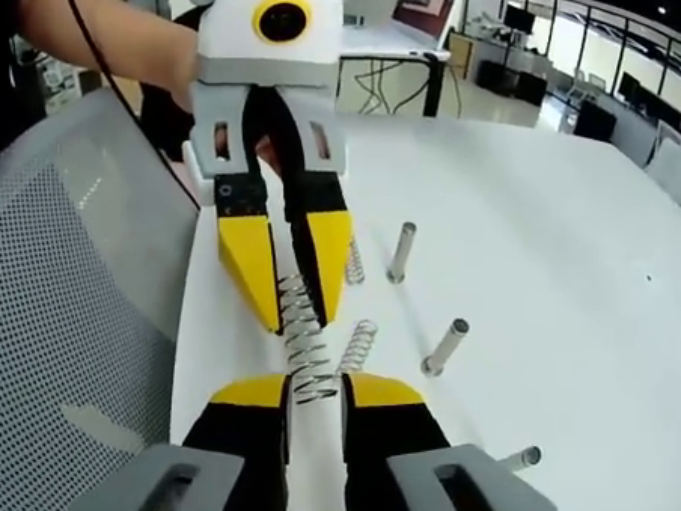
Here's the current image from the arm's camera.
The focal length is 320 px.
Question: Could you tell me how far apart the surface at 82,374 and the surface at 308,178 really are? Measure in centimetres.
Answer: 19.1

Question: Guess how far the surface at 308,178 is from the lens. Measure in centimetres.
Answer: 14.6

Question: What's the distance from my viewpoint to the surface at 287,300? Measure in centimetres.
Answer: 13.5

